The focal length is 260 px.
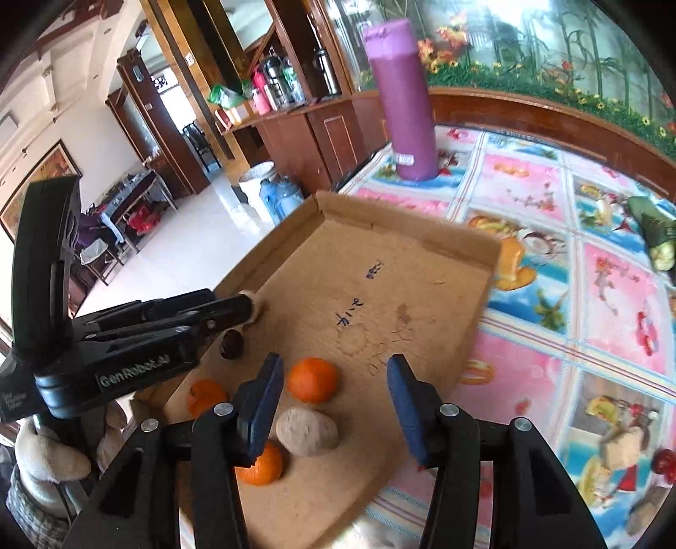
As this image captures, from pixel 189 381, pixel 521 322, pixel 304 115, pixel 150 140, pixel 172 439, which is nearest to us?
pixel 172 439

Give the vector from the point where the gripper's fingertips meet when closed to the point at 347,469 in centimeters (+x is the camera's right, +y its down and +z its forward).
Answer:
(0.8, 7.7, 0.8)

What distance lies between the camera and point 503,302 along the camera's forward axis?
6.97 inches

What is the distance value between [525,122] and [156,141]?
377.8 centimetres

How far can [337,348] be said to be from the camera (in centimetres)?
19.4

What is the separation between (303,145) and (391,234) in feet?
4.18

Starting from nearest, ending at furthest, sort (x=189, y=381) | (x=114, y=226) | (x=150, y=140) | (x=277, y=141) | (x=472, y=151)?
(x=189, y=381), (x=472, y=151), (x=277, y=141), (x=114, y=226), (x=150, y=140)

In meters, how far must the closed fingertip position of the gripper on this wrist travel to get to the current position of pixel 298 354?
0.08

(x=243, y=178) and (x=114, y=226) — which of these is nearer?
(x=243, y=178)

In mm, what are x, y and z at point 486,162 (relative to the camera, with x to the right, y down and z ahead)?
(222, -188, 298)

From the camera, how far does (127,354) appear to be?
0.247 feet

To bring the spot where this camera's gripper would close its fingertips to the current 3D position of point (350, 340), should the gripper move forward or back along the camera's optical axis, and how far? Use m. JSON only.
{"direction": "forward", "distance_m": 0.066}

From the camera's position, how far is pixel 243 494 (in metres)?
0.14

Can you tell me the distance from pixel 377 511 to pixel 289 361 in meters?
0.13

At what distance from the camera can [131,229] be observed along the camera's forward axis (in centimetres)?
288.4

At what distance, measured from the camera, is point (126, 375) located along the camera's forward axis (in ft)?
0.25

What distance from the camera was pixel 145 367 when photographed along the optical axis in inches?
3.16

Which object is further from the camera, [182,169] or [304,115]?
[182,169]

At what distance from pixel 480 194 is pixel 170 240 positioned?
2.91 metres

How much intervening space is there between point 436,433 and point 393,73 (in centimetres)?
32.3

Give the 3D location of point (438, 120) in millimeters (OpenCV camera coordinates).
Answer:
(463, -754, 898)

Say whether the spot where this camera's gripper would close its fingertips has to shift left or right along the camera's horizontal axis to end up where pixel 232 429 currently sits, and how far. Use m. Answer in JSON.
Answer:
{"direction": "left", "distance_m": 0.034}

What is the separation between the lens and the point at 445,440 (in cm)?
6.5

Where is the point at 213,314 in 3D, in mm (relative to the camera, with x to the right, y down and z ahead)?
(-71, 13, 141)

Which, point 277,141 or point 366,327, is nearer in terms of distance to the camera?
point 366,327

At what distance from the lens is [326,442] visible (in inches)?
5.22

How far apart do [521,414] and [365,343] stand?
0.13 m
